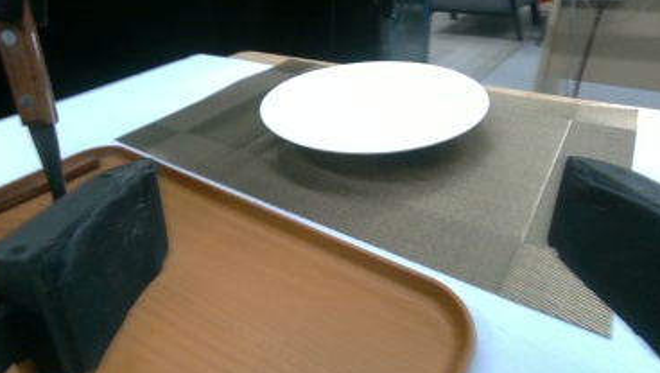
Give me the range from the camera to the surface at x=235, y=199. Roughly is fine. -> ~29 centimeters.
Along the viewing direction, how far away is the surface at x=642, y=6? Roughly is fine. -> ~117 centimeters.
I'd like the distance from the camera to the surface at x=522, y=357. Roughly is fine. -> ~19 centimeters.
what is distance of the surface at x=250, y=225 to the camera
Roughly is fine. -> ~28 centimeters.
